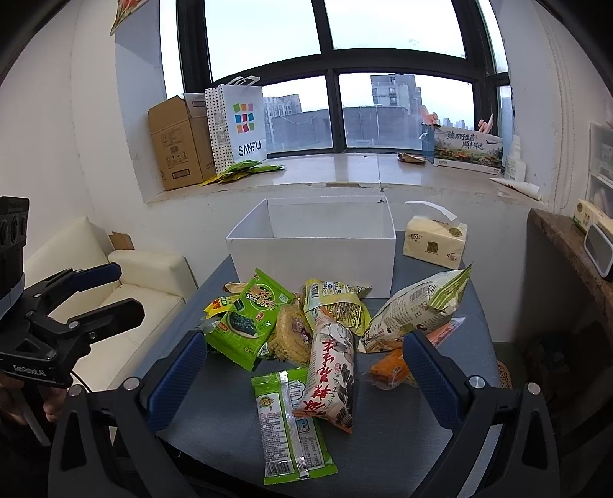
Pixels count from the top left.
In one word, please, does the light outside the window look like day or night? Day
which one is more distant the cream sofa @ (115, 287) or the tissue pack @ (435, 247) the cream sofa
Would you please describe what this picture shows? Colourful snack packets lie on a dark table in front of a white open box, with robot grippers in the foreground and a large window with a cluttered sill behind.
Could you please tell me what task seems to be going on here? Robot grippers appear to be about to sort or pack the packets on the table, perhaps into the white box.
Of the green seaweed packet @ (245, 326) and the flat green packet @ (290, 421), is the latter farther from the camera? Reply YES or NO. NO
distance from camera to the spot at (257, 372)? 12.1 in
